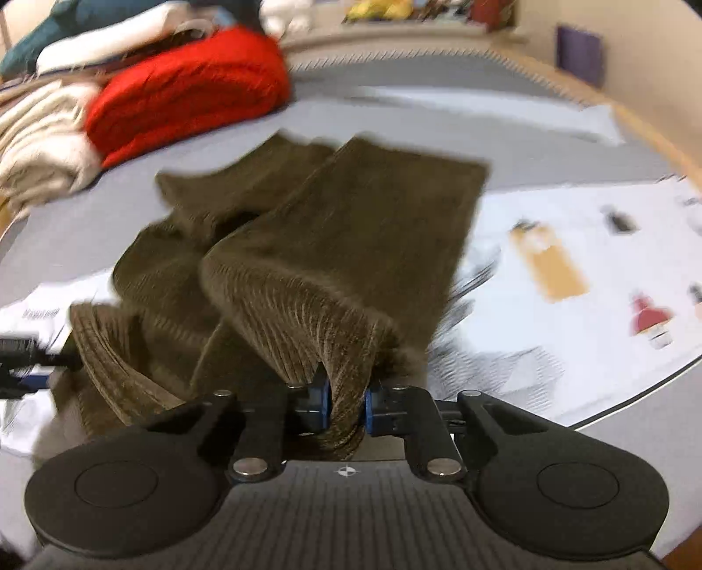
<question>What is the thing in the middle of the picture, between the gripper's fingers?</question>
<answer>It is a crumpled piece of dark olive-brown ribbed cloth, which looks like corduroy.</answer>
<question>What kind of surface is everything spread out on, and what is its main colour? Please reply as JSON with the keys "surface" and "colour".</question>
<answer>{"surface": "bed with a printed sheet", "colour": "grey"}</answer>
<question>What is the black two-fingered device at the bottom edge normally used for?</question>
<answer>Gripping and picking things up</answer>
<question>Can you estimate how far the bed at (439,119) is from the spot at (316,44)? A rough figure will do.</question>
<answer>77 centimetres.</answer>
